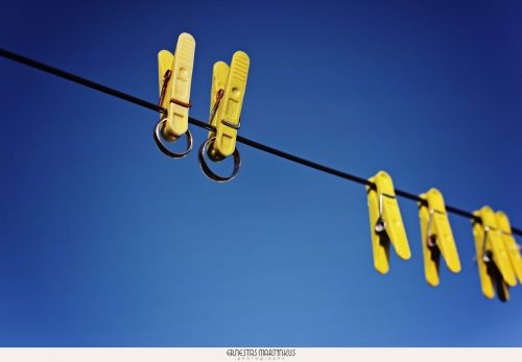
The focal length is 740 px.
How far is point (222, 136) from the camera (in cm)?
48.6
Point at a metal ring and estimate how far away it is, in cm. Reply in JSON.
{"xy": [209, 170], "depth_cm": 48.6}
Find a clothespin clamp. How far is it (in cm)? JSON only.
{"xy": [226, 114], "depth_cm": 49.0}
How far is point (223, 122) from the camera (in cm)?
48.7
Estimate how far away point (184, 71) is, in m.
0.48
